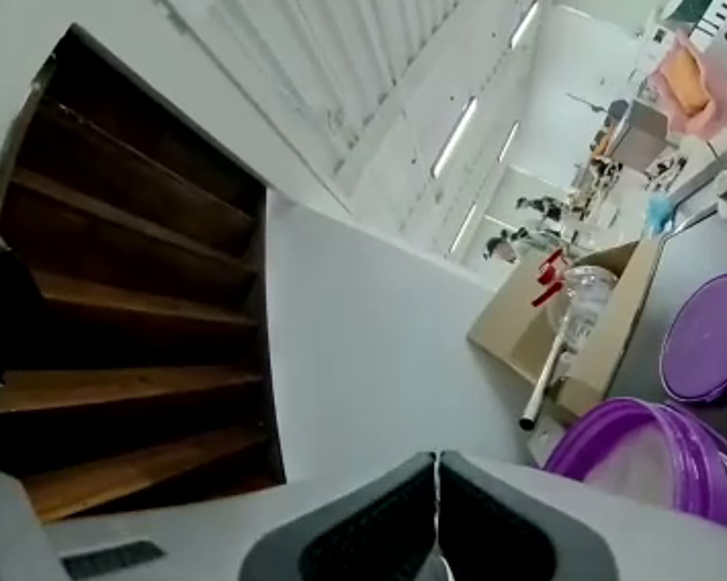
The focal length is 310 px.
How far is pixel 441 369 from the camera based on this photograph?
1388 mm

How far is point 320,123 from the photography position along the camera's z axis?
2.03 metres

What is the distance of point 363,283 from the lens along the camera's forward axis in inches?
62.64

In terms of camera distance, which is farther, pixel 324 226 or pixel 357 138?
pixel 357 138

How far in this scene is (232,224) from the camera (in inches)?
61.27

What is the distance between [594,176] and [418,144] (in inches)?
153.90

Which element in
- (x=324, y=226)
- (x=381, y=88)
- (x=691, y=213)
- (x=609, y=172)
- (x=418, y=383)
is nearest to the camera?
(x=691, y=213)

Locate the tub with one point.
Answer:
[687,479]

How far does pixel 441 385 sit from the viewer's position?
1370mm

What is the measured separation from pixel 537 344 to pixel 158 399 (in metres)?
1.44

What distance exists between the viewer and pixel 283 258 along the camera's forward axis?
5.683 feet

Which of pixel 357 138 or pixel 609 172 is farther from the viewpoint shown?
pixel 609 172

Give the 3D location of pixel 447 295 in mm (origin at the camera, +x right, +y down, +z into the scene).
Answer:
(405, 23, 1464)

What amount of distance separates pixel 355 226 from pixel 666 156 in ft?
13.12

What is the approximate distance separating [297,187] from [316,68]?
76.9 centimetres

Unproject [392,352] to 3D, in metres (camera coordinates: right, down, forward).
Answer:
(0.132, 0.300, 1.468)

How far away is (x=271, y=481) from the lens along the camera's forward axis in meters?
1.41

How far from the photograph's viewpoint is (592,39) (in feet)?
10.44
